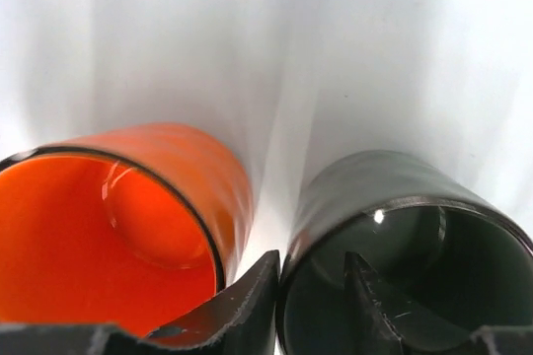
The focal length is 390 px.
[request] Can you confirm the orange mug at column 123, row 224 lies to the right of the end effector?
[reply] No
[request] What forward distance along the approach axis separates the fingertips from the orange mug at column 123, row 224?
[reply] Roughly 0.044 m.
